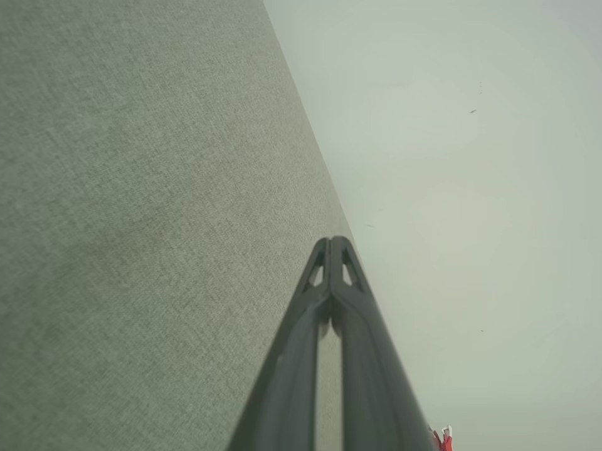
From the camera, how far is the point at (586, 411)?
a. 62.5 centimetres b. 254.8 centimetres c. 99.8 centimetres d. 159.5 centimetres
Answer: a
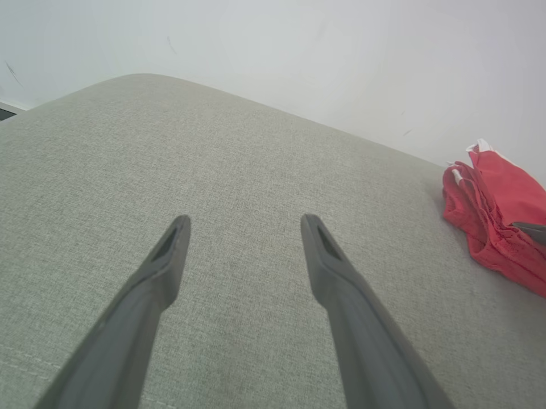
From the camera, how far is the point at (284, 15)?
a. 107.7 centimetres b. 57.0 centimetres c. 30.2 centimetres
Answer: b
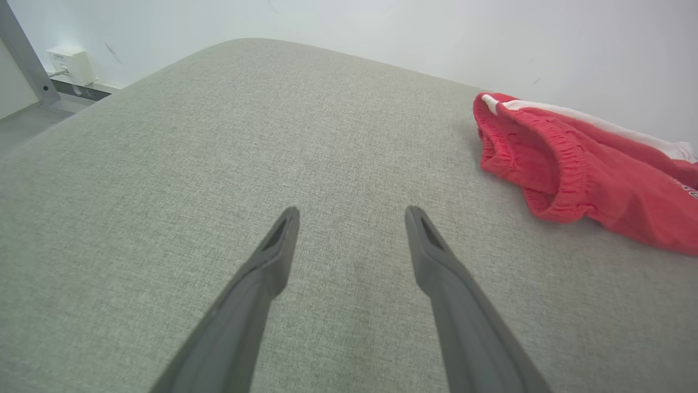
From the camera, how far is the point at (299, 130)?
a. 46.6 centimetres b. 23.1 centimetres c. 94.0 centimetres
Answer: b
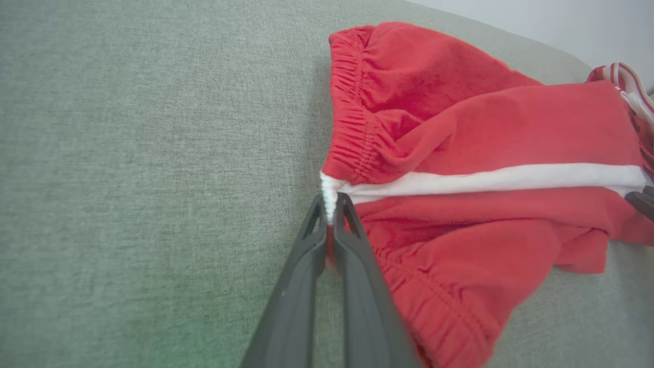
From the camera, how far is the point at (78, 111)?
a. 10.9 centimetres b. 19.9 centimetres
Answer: a
